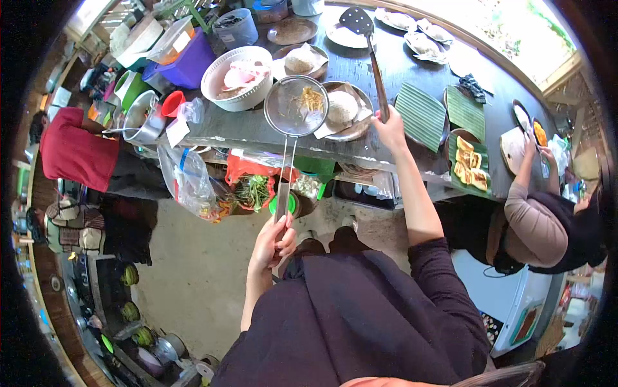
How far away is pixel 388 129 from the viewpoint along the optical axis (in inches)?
14.81

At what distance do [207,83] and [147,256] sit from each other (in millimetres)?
1945

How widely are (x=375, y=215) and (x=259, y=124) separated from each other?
44.76 inches

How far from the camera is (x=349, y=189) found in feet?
4.348

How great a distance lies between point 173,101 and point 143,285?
210.5 cm

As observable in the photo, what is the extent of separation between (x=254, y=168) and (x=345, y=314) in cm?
87.8

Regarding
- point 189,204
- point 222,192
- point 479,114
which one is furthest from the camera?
point 222,192

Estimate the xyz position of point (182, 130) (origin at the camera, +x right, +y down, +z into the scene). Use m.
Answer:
(-0.429, -0.236, 0.523)

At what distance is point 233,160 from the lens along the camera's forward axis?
908mm

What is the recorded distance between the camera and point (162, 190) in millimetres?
1175

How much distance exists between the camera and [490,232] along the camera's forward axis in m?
0.574

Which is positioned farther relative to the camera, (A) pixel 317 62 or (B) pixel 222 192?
(B) pixel 222 192

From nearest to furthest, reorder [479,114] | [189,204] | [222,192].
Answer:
[479,114] < [189,204] < [222,192]

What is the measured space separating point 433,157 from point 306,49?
51.1cm

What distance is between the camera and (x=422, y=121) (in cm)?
45.7

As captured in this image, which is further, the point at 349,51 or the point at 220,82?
the point at 349,51

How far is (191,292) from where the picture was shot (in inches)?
55.87

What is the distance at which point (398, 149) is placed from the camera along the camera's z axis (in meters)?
0.369

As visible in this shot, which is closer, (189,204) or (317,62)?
(317,62)

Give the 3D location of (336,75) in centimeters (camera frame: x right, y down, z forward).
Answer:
(7.6, -38.6, 51.7)

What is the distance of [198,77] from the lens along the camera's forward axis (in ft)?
1.639

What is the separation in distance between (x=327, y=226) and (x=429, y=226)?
3.505ft

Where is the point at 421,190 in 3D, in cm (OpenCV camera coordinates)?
(22.2, -2.1, 35.7)
